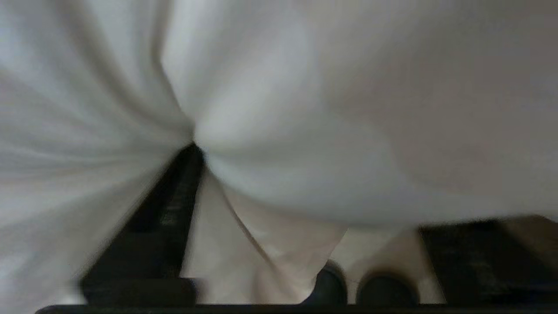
- What is the distance between the camera and pixel x=337, y=261?
- Depth: 61.3 centimeters.
